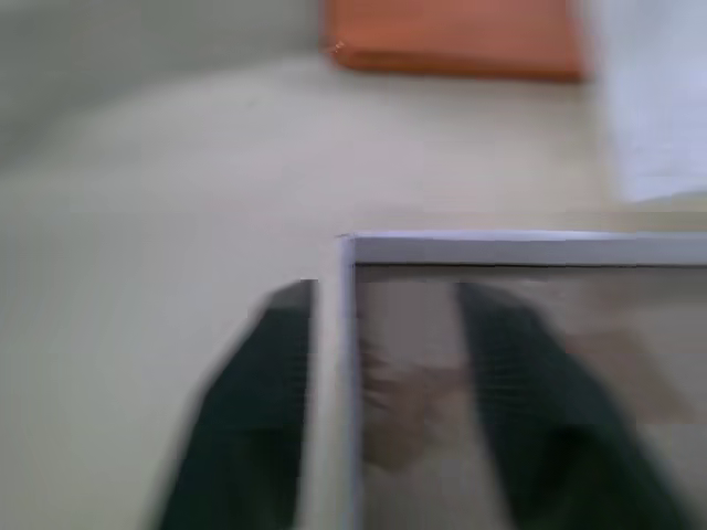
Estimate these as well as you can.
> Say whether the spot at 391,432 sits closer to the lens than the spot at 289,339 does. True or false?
False
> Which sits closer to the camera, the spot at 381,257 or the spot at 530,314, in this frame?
spot at 530,314
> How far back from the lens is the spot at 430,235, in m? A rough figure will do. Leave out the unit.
0.12
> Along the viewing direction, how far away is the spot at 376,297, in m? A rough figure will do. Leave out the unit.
0.12
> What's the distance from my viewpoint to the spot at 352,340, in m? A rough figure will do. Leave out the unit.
0.11
